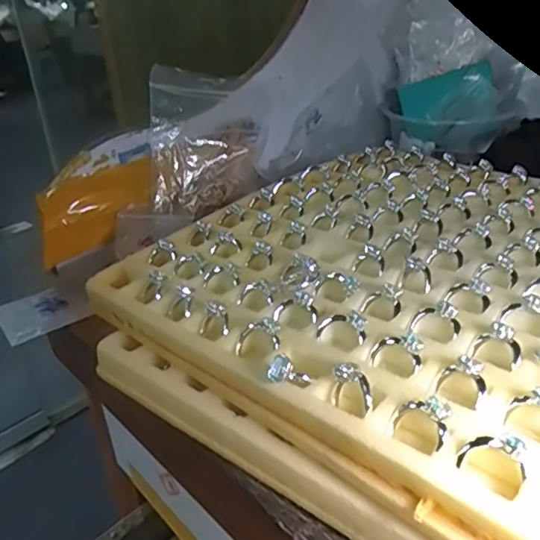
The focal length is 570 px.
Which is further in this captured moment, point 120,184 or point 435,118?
point 435,118

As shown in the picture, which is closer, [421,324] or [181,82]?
[421,324]

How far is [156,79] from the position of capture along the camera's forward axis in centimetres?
36.3

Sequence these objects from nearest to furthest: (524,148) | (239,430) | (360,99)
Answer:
(239,430) → (524,148) → (360,99)

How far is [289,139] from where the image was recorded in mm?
454

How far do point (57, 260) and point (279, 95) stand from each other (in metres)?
0.204

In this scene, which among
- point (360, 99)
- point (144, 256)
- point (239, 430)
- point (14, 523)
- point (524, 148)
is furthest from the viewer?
point (14, 523)

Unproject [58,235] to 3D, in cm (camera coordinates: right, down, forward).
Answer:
(-13.3, -2.2, 35.7)

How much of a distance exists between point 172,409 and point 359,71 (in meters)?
0.345

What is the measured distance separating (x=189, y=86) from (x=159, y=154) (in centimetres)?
5.2

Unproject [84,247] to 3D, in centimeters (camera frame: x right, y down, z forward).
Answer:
(-12.2, -1.4, 37.3)

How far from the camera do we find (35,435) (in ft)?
5.032

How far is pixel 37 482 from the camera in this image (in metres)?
1.466

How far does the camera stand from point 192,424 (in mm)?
233

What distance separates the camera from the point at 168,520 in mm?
417

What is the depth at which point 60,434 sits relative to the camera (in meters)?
1.541

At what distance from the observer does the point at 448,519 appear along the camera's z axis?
16.5 centimetres

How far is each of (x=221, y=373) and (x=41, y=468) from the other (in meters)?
1.454

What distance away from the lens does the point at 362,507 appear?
7.18 inches

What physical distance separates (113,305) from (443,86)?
312mm

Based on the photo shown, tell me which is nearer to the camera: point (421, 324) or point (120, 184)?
point (421, 324)

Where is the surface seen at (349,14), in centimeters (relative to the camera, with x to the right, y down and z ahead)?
(6.3, -20.3, 45.1)

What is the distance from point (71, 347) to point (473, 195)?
0.253 m
